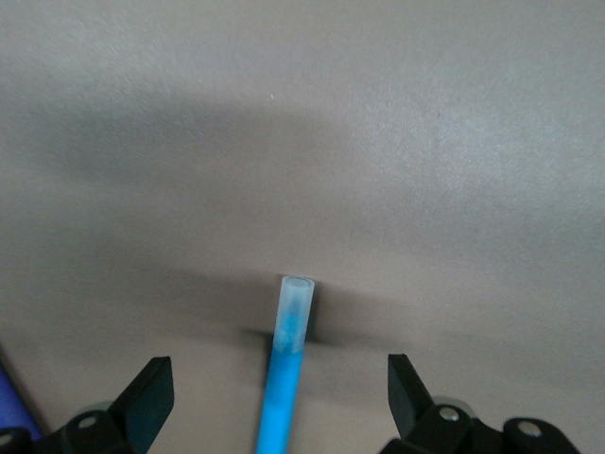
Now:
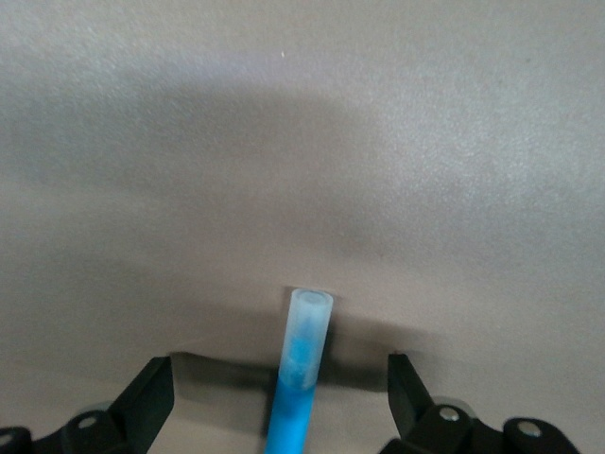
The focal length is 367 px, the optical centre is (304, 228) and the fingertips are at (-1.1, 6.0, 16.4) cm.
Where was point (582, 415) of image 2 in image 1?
[518, 376]
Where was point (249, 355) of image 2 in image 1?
[244, 320]
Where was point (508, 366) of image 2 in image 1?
[456, 336]
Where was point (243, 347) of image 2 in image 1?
[239, 315]
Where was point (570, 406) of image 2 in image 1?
[508, 369]
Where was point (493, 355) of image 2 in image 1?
[444, 327]
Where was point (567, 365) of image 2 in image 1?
[503, 335]
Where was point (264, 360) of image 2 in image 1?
[258, 325]
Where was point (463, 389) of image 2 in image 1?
[422, 356]
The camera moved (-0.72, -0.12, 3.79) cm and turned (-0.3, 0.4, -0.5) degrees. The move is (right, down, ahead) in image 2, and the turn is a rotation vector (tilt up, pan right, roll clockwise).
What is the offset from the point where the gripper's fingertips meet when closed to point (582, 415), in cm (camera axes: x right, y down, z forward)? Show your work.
Match in image 1: (518, 376)
Lens distortion: small
Without the rotation = (518, 376) rotated by (0.3, -0.4, 0.5) degrees = (513, 375)
Shift in x = 513 − 582 = -69 px
Pixels from centre = 513 − 304 = 209 px
Depth = (focal length × move right − pixels from centre × move ahead) ÷ shift = (367 × (-0.72) − 209 × 3.79) ÷ (-69) = (-264.24 − 792.11) ÷ (-69) = -1056.35 ÷ (-69) = 15.3 cm
Right of the camera = (x − centre x) × depth ÷ focal length = (582 − 304) × 15.3 ÷ 367 = 11.6 cm
Down from the camera = (y − centre y) × depth ÷ focal length = (415 − 228) × 15.3 ÷ 367 = 7.8 cm
Offset = (right, down, depth) − fingertips = (11.6, 7.8, 15.3) − (-1.1, 6.0, 16.4) = (12.7, 1.8, -1.1) cm
Would the fingertips close on that exact spot? no
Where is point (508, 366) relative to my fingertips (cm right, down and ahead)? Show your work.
Match in image 1: (456, 336)
Lens distortion: small
Without the rotation = (456, 336) rotated by (0.3, -0.4, 0.5) degrees = (452, 335)
Shift in x = 452 − 508 = -56 px
Pixels from centre = 452 − 304 = 148 px
Depth = (focal length × move right − pixels from centre × move ahead) ÷ shift = (367 × (-0.72) − 148 × 3.79) ÷ (-56) = (-264.24 − 560.92) ÷ (-56) = -825.16 ÷ (-56) = 14.7 cm
Right of the camera = (x − centre x) × depth ÷ focal length = (508 − 304) × 14.7 ÷ 367 = 8.2 cm
Down from the camera = (y − centre y) × depth ÷ focal length = (366 − 228) × 14.7 ÷ 367 = 5.5 cm
Offset = (right, down, depth) − fingertips = (8.2, 5.5, 14.7) − (-1.1, 6.0, 16.4) = (9.3, -0.5, -1.7) cm
Would the fingertips close on that exact spot? no
